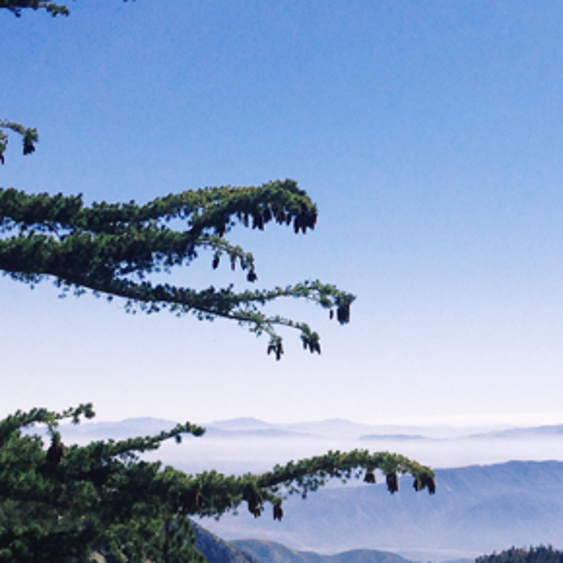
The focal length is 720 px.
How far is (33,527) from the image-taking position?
8601 millimetres

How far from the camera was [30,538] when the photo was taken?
858cm

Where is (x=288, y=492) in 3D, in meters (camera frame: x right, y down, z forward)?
(0.13, 2.43, 8.37)

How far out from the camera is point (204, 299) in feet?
27.4

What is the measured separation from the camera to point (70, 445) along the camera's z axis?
29.0ft

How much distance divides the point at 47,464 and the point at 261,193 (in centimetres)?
386

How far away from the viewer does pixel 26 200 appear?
9.20 meters

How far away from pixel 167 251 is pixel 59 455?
248cm

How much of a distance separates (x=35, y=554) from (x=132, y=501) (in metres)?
1.16

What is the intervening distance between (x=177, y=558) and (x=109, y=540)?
13354mm

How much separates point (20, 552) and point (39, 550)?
20 cm

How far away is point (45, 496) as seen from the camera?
842 cm

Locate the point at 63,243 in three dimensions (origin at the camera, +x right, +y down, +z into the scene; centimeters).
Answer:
(-237, -42, 861)

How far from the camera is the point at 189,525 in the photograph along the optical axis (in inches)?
366

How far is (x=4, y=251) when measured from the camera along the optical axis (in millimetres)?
8711

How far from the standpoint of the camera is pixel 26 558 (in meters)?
8.45

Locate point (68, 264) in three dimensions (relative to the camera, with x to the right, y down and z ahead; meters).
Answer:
(-2.32, -0.19, 8.68)

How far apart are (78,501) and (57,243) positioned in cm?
287
